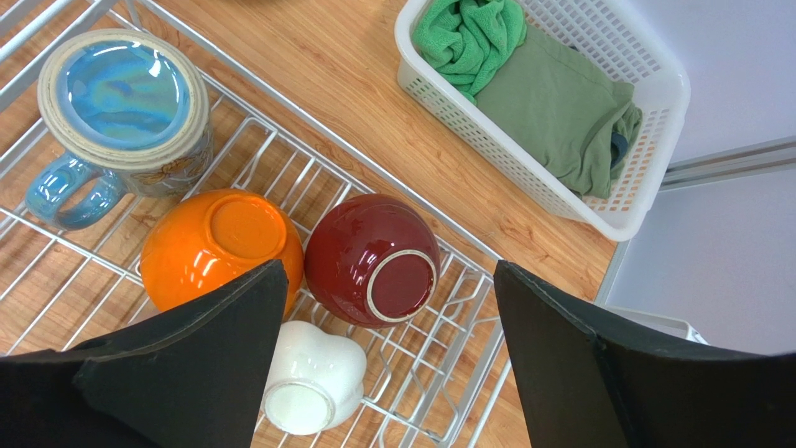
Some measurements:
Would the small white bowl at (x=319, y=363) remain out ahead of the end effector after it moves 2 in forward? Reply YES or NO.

NO

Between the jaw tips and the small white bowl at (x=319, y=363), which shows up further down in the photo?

the small white bowl at (x=319, y=363)

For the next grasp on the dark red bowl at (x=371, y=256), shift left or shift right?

left

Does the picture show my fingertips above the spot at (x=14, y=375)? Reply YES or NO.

YES

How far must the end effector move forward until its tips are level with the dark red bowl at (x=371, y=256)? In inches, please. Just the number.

3.4

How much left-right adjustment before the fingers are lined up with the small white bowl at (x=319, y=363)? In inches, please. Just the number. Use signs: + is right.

-2.1

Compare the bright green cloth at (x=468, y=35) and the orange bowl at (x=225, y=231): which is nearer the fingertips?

orange bowl

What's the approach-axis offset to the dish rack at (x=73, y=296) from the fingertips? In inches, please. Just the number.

3.2

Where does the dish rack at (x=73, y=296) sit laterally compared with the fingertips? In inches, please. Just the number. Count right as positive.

-10.6

